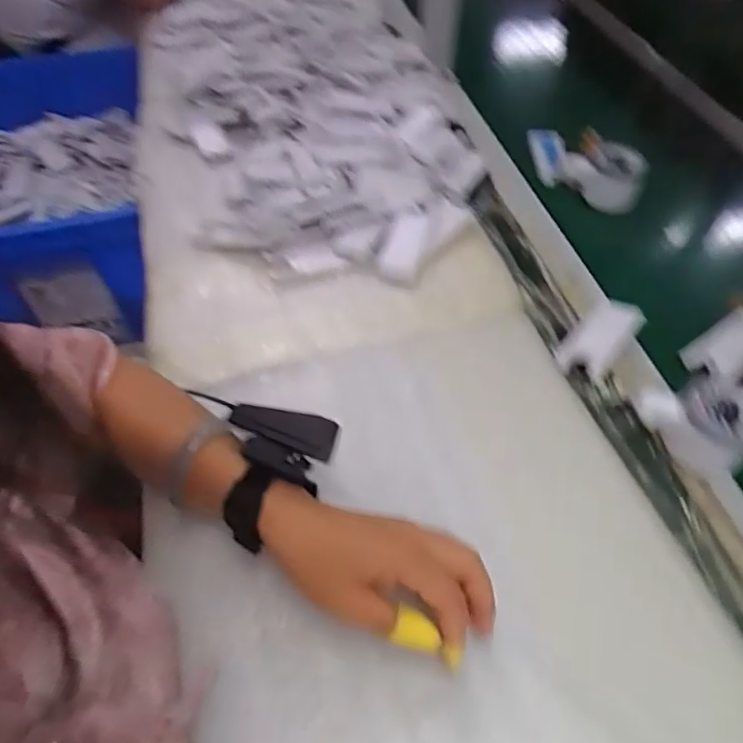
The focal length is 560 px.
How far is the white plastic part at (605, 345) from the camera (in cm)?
51.5
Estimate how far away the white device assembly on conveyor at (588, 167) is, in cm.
69.1
